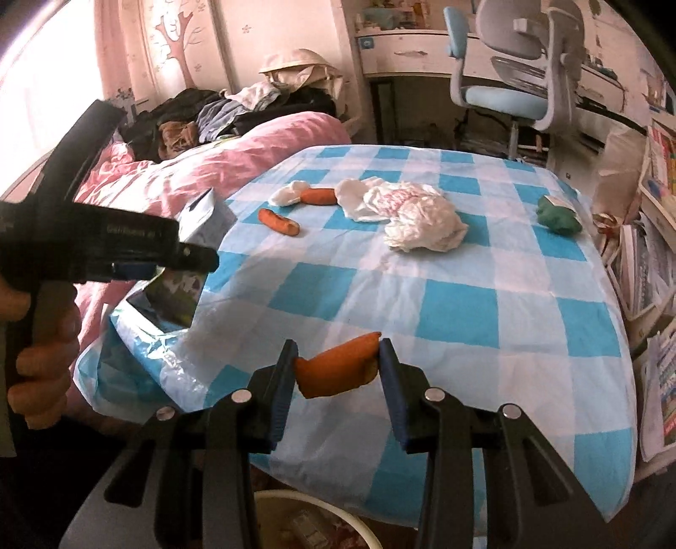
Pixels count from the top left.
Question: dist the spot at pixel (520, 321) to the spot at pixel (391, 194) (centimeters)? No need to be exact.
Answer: 16 cm

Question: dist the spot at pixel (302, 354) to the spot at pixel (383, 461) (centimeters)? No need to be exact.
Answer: 8 cm

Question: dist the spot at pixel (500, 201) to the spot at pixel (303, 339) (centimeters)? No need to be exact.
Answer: 28 cm

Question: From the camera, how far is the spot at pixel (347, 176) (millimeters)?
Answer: 357 mm

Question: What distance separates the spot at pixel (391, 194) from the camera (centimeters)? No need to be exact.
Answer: 23 cm

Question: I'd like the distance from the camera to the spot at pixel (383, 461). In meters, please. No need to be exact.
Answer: 0.10 m

